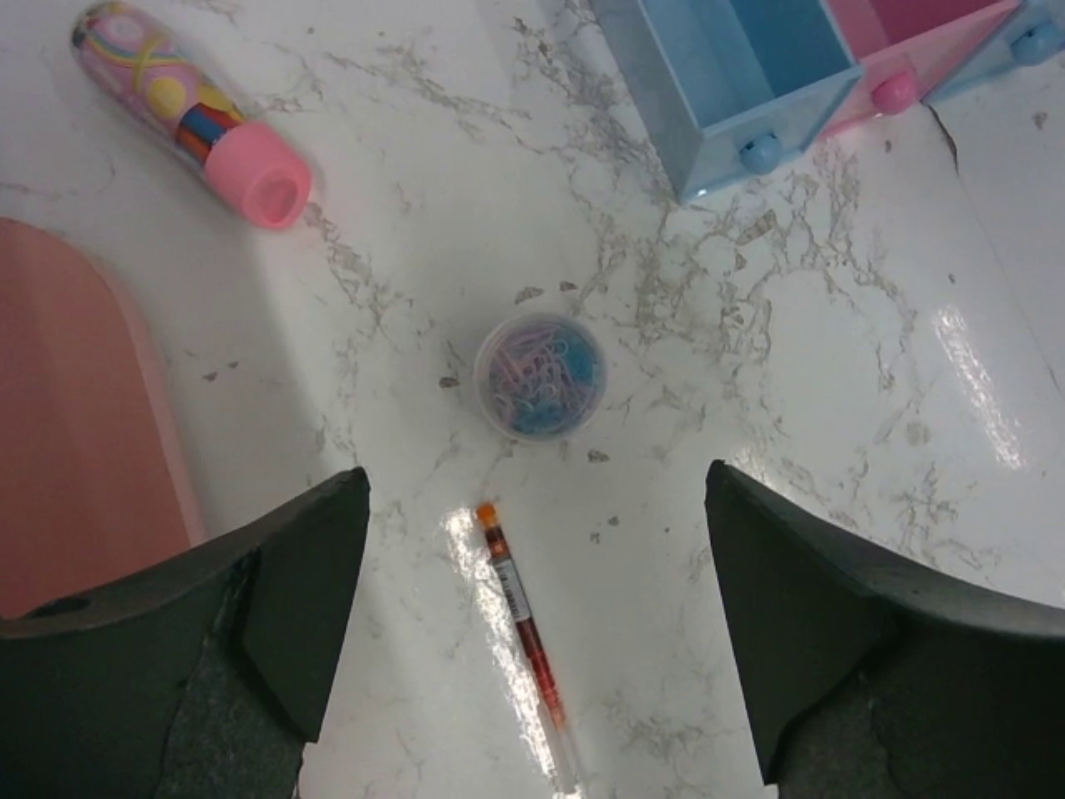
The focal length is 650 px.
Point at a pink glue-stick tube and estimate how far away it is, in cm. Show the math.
Location: (130, 57)
Opposite edges: (167, 140), (217, 87)
Size in pixels = sqrt((217 - 167)**2 + (140 - 87)**2) = 73 px
Actual size ~ 3.6 cm
Depth = focal length * actual size / size in pixels = 650 * 3.6 / 73 = 32.1 cm
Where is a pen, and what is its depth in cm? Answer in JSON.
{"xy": [556, 728], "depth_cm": 32.1}
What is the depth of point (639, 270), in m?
0.34
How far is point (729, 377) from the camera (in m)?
0.34
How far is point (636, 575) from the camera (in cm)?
32.8
